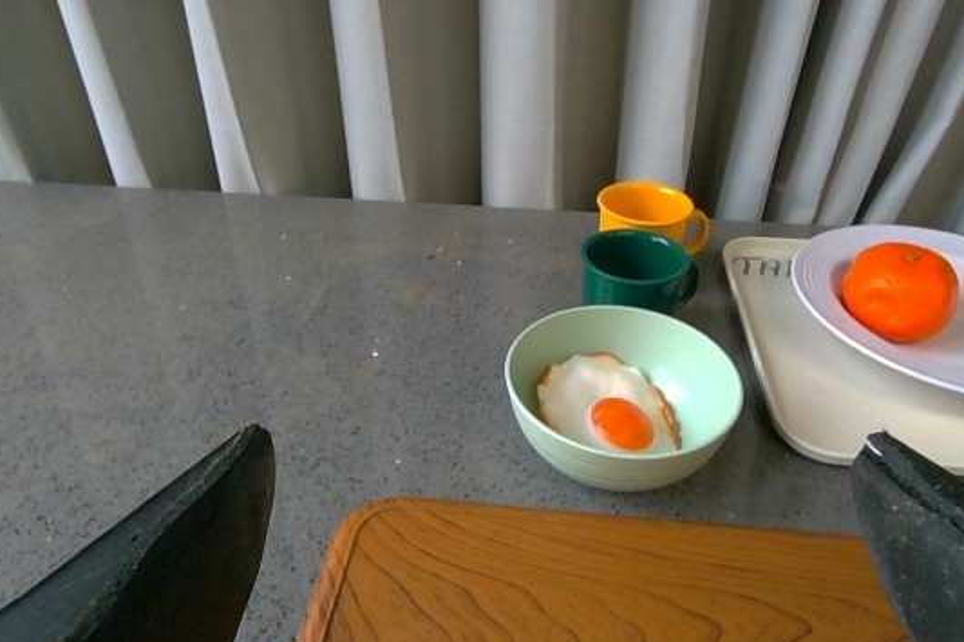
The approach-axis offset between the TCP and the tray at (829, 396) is 299mm.
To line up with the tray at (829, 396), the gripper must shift right.
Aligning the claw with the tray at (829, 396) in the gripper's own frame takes 212mm right and 222mm down.
